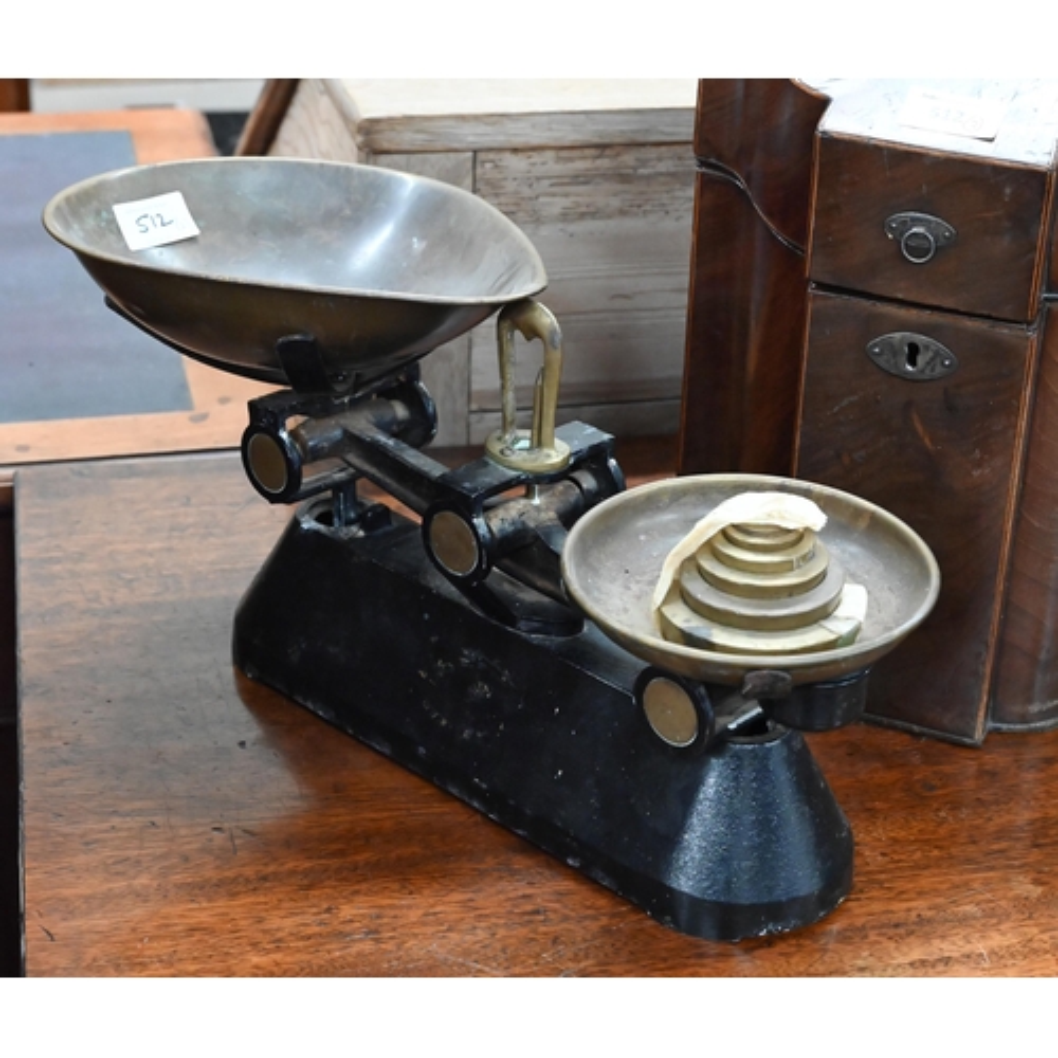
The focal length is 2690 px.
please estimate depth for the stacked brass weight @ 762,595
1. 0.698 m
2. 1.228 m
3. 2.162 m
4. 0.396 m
2

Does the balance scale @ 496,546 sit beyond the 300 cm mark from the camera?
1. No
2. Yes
1

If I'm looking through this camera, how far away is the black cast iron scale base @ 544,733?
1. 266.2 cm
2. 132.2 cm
2

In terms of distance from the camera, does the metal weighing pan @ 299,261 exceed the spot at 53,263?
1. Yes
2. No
2

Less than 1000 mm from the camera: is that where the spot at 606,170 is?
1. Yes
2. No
2

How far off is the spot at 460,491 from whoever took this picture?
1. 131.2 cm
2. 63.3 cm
1

